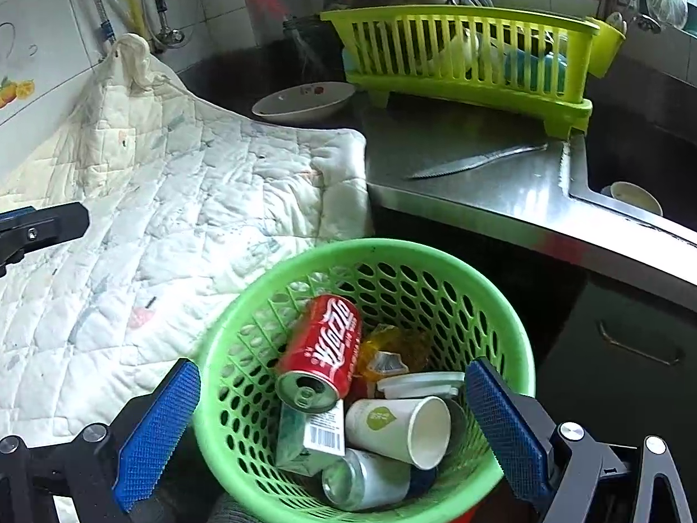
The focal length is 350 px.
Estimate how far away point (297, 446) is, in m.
0.273
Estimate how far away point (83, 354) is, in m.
0.248
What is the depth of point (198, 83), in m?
0.730
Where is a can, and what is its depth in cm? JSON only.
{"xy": [316, 366], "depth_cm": 26.7}
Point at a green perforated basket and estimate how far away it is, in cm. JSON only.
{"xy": [400, 283], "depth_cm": 35.3}
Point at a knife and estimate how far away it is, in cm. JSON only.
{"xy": [444, 169], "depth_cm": 36.7}
